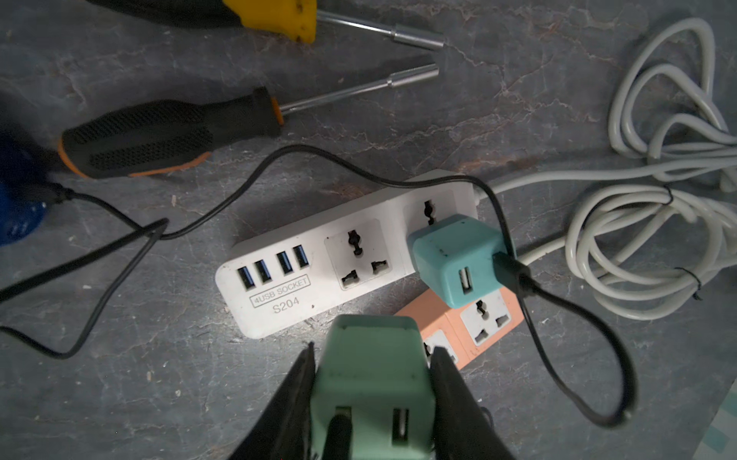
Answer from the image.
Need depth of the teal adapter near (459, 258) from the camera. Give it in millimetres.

Approximately 118 millimetres.

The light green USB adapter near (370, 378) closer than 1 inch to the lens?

No.

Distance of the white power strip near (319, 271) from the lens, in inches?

Approximately 5.9 inches.

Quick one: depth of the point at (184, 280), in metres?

Approximately 0.162 metres.

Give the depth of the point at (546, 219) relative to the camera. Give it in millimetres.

Approximately 218 millimetres.

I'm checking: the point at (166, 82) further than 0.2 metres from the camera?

No.

